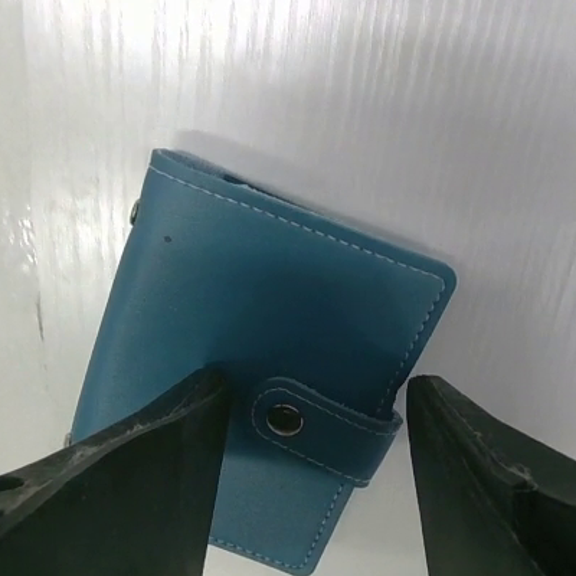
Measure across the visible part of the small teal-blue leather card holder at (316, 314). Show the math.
Actual size: about 8.0 cm
Edges: (107, 310), (394, 431)
Size in the image = sqrt((394 - 107)^2 + (431 - 310)^2) = 311 px
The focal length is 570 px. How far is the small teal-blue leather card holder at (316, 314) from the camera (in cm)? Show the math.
Distance = focal length * actual size / size in the image = 570 * 8.0 / 311 = 14.7 cm
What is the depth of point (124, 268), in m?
0.139
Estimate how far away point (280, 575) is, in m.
0.204
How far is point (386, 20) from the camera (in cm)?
13.2
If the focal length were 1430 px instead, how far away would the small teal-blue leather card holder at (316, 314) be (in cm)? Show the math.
Distance = focal length * actual size / size in the image = 1430 * 8.0 / 311 = 36.8 cm
